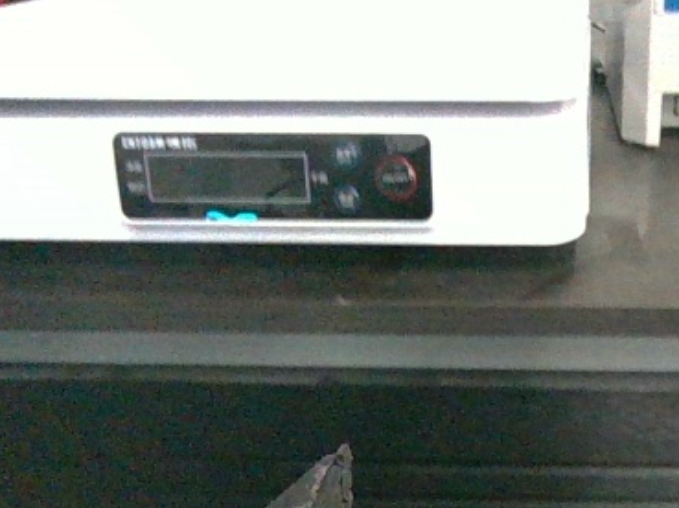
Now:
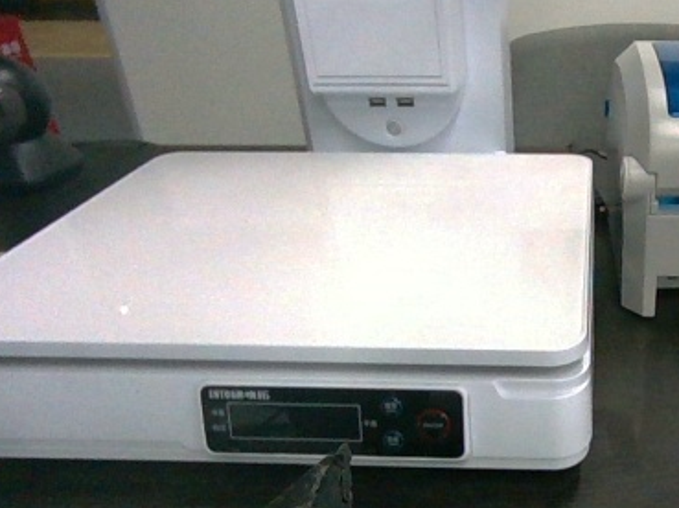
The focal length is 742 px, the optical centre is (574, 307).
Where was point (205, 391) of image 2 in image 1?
[117, 139]
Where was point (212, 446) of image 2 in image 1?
[128, 211]
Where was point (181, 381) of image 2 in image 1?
[88, 128]
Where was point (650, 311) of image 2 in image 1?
[654, 138]
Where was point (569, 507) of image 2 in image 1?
[561, 290]
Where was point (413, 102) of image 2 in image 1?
out of view
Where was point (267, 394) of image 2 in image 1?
[194, 143]
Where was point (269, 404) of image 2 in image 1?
[196, 154]
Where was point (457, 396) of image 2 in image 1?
[423, 142]
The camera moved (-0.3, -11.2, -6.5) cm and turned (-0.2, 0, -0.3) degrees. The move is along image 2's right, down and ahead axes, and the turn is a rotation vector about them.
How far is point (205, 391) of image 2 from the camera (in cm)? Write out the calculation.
Same point in image 1: (117, 139)
Lens distortion: small
Corrected for the turn = (117, 139) rotated by (0.2, 0, 0.3) degrees = (118, 134)
Disparity in y = 134 - 391 = -257 px
Pixels from centre = 134 - 307 = -173 px
Depth = (focal length × move down - pixels from centre × move ahead) / disparity = (742 × (-11.2) - (-173) × (-6.5)) / (-257) = (-8310.4 - 1124.5) / (-257) = -9434.9 / (-257) = 36.7 cm
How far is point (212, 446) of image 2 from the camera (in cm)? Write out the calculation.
Same point in image 1: (128, 211)
Lens distortion: small
Corrected for the turn = (128, 211) rotated by (0.2, 0, 0.3) degrees = (128, 206)
Disparity in y = 206 - 446 = -240 px
Pixels from centre = 206 - 307 = -101 px
Depth = (focal length × move down - pixels from centre × move ahead) / disparity = (742 × (-11.2) - (-101) × (-6.5)) / (-240) = (-8310.4 - 656.5) / (-240) = -8966.9 / (-240) = 37.4 cm
